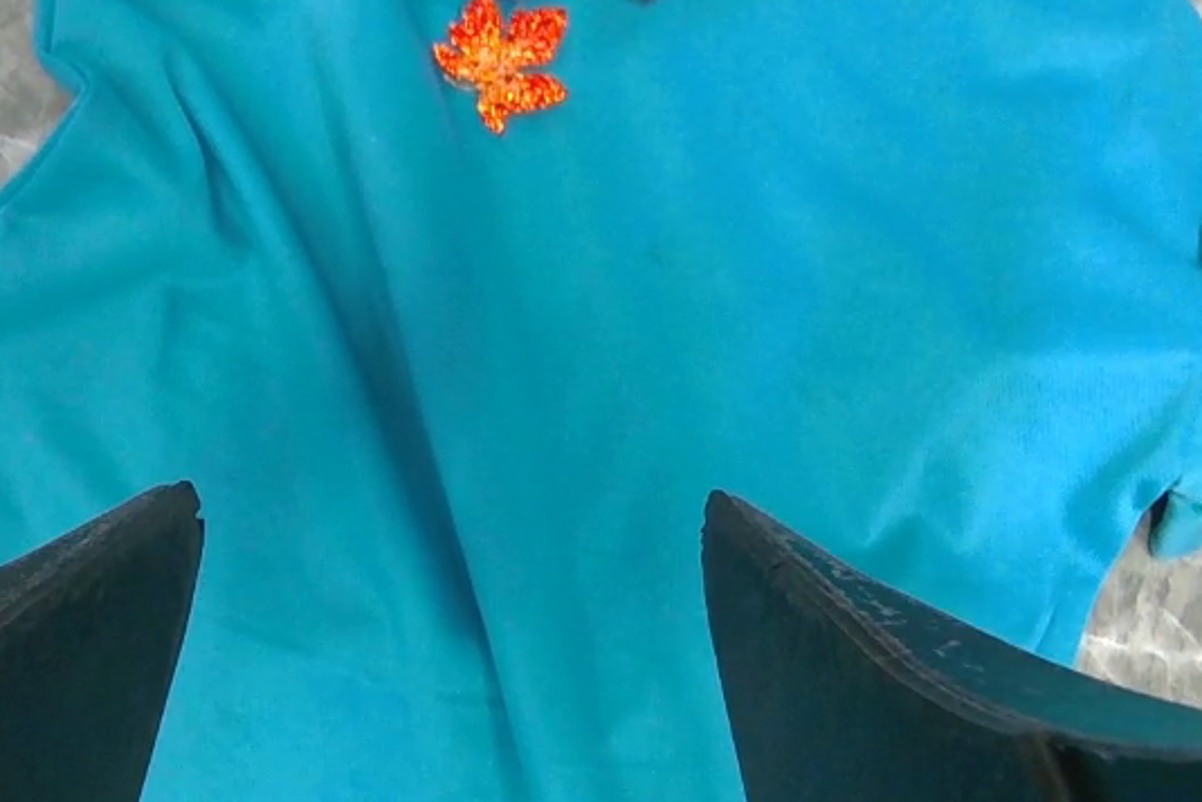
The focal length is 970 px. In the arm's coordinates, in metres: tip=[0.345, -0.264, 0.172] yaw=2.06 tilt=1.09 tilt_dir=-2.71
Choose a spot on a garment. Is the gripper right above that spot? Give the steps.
Garment: at (904, 270)
Going straight down, the gripper lands at: (415, 553)
Gap right in the picture ≈ 0.162 m
Gap up in the picture ≈ 0.096 m
Picture right, in the arm's axes = (cos(yaw), sin(yaw)) = (cos(2.06), sin(2.06)) = (-0.470, 0.883)
Picture up, in the arm's axes = (-sin(yaw), cos(yaw)) = (-0.883, -0.470)
Move = gap right × picture right + gap up × picture up = 0.162 × (-0.470, 0.883) + 0.096 × (-0.883, -0.470) = (-0.161, 0.098) m
New position = tip + move = (0.345, -0.264) + (-0.161, 0.098) = (0.184, -0.166) m
Length of the move = √((-0.161)² + 0.098²) = 0.188 m
Lined up (within 0.02 m)? 0.188 ≥ 0.02, so no
